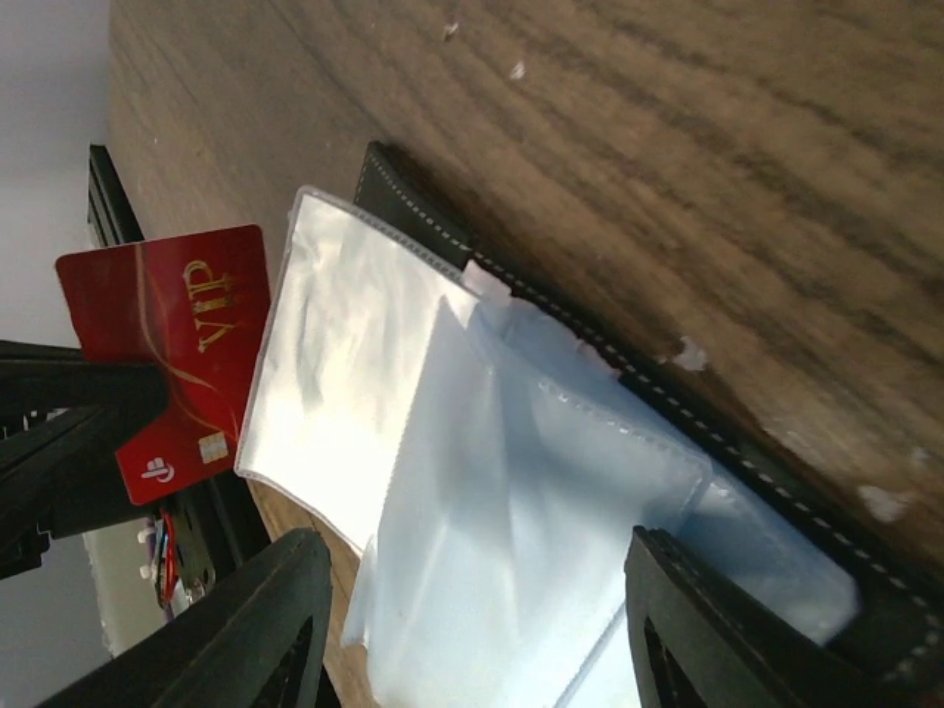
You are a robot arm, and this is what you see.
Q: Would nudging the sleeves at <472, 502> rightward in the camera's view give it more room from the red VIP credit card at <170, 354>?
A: yes
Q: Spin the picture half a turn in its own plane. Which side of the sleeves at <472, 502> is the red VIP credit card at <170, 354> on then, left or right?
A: right
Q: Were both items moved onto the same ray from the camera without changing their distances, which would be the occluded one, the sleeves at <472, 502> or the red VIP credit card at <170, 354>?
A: the red VIP credit card
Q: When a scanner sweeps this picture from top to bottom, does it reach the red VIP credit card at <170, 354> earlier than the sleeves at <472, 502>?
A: yes
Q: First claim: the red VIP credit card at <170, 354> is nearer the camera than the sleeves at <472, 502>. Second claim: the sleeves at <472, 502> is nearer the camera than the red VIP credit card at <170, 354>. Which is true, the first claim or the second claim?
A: the second claim
